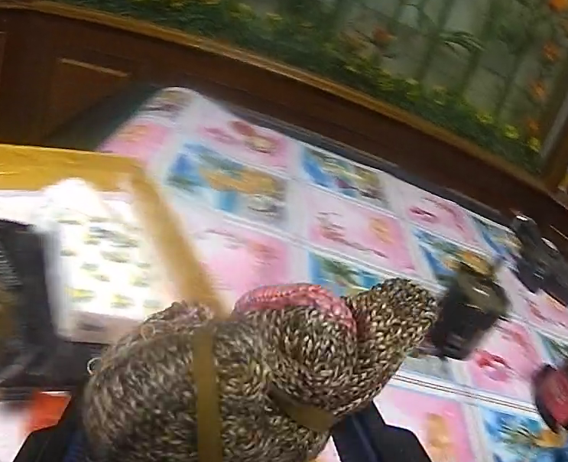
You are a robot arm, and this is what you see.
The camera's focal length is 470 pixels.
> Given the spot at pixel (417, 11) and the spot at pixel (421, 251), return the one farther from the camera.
The spot at pixel (417, 11).
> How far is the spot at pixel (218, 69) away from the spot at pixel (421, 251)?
95 cm.
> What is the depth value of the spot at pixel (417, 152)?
141 cm.
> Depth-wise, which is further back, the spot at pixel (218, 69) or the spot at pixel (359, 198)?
The spot at pixel (218, 69).
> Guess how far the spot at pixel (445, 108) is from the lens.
144 cm.
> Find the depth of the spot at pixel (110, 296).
21 cm.
